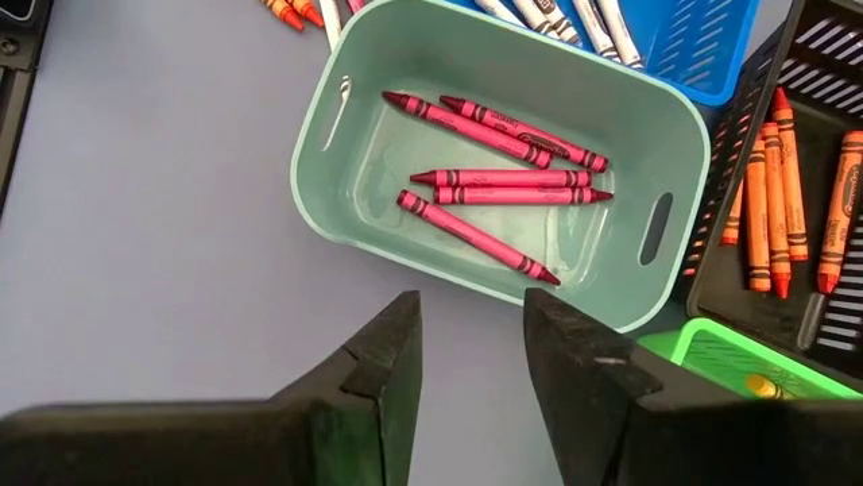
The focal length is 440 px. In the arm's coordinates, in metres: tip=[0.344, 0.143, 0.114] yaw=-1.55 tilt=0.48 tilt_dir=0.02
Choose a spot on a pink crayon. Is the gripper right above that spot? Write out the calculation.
Pink crayon: at (480, 240)
Where the gripper would land: (452, 306)
Gap right in the image ≈ 0.013 m
Gap up in the image ≈ 0.032 m
Image right, in the arm's axes = (cos(yaw), sin(yaw)) = (cos(-1.55), sin(-1.55)) = (0.021, -1.000)
Image up, in the arm's axes = (-sin(yaw), cos(yaw)) = (1.000, 0.021)
Move = gap right × image right + gap up × image up = 0.013 × (0.021, -1.000) + 0.032 × (1.000, 0.021) = (0.032, -0.012) m
Target = tip + move = (0.344, 0.143) + (0.032, -0.012) = (0.376, 0.131) m
Length of the move = √(0.032² + (-0.012)²) = 0.034 m
Lined up (within 0.02 m)? 0.034 ≥ 0.02, so no
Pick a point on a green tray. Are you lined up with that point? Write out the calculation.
Green tray: at (429, 49)
Where the gripper would land: (452, 306)
Gap right in the image ≈ -0.013 m
Gap up in the image ≈ 0.116 m
Image right, in the arm's axes = (cos(yaw), sin(yaw)) = (cos(-1.55), sin(-1.55)) = (0.021, -1.000)
Image up, in the arm's axes = (-sin(yaw), cos(yaw)) = (1.000, 0.021)
Move = gap right × image right + gap up × image up = -0.013 × (0.021, -1.000) + 0.116 × (1.000, 0.021) = (0.116, 0.015) m
Target = tip + move = (0.344, 0.143) + (0.116, 0.015) = (0.460, 0.158) m
Length of the move = √(0.116² + 0.015²) = 0.117 m
Lined up (within 0.02 m)? 0.117 ≥ 0.02, so no
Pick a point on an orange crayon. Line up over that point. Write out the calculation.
Orange crayon: at (784, 115)
Where the gripper would land: (452, 306)
Gap right in the image ≈ 0.172 m
Gap up in the image ≈ 0.098 m
Image right, in the arm's axes = (cos(yaw), sin(yaw)) = (cos(-1.55), sin(-1.55)) = (0.021, -1.000)
Image up, in the arm's axes = (-sin(yaw), cos(yaw)) = (1.000, 0.021)
Move = gap right × image right + gap up × image up = 0.172 × (0.021, -1.000) + 0.098 × (1.000, 0.021) = (0.102, -0.170) m
Target = tip + move = (0.344, 0.143) + (0.102, -0.170) = (0.446, -0.027) m
Length of the move = √(0.102² + (-0.170)²) = 0.198 m
Lined up before moving (within 0.02 m)? 0.198 ≥ 0.02, so no
